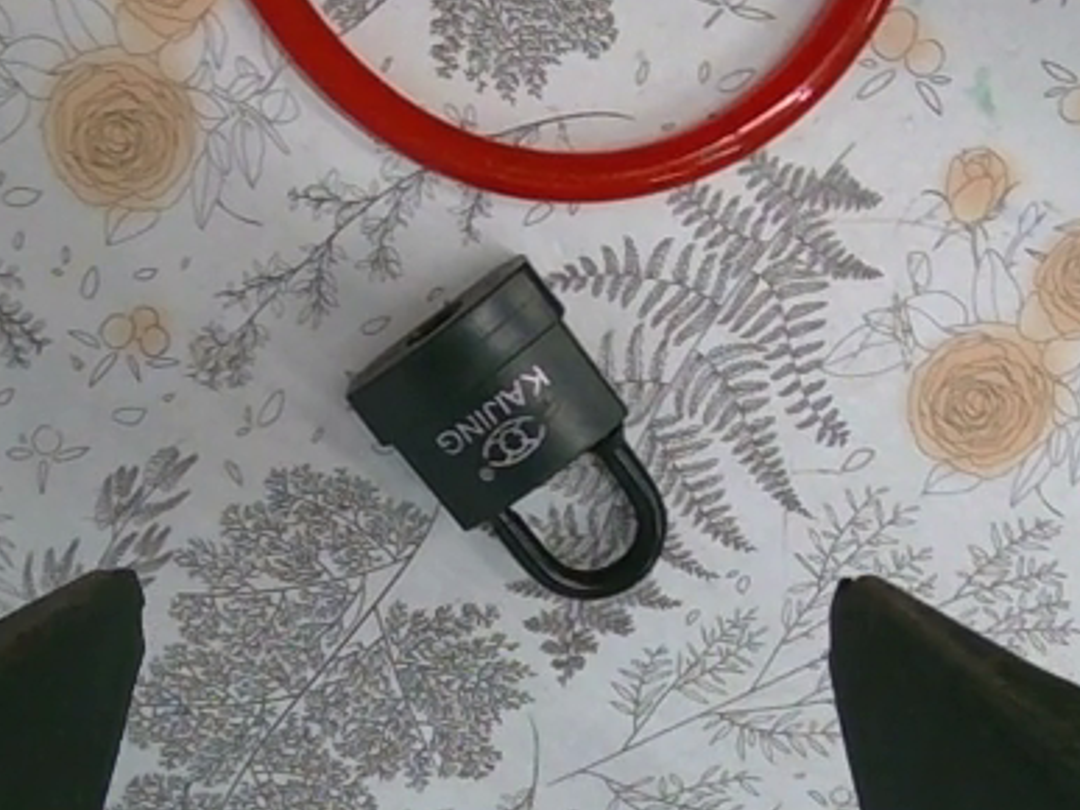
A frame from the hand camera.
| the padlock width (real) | 5.1 cm |
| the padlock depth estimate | 29.4 cm |
